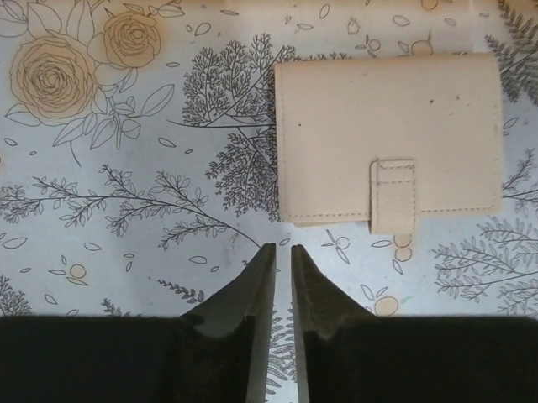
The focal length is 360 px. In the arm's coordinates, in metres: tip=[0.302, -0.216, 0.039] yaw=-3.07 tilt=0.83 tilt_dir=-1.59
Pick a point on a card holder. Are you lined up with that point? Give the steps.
Card holder: pixel (390, 122)
Spot straight below the gripper: (278, 239)
Offset right in the image ≈ 0.048 m
Offset up in the image ≈ 0.055 m
Image right, in the arm's axes = (cos(yaw), sin(yaw)) = (cos(-3.07), sin(-3.07)) = (-0.997, -0.072)
Image up, in the arm's axes = (-sin(yaw), cos(yaw)) = (0.072, -0.997)
Move = offset right × image right + offset up × image up = 0.048 × (-0.997, -0.072) + 0.055 × (0.072, -0.997) = (-0.044, -0.058) m
Target = tip + move = (0.302, -0.216) + (-0.044, -0.058) = (0.258, -0.274) m
Distance to move = √((-0.044)² + (-0.058)²) = 0.073 m
Lined up (within 0.02 m)? 0.073 ≥ 0.02, so no
